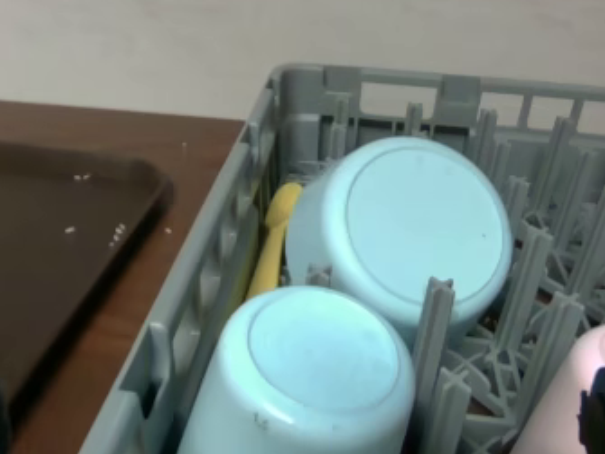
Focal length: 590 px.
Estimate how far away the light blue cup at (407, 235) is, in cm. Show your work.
Real span ≈ 10.6 cm
Opposite edges: (312, 182), (500, 287)
Apparent span = √((500 − 312)² + (287 − 182)²) = 215 px
Depth = focal length × real span / apparent span = 590 × 10.6 / 215 = 29.1 cm
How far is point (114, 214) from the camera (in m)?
0.455
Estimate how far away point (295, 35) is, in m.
0.578
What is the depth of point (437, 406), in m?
0.209
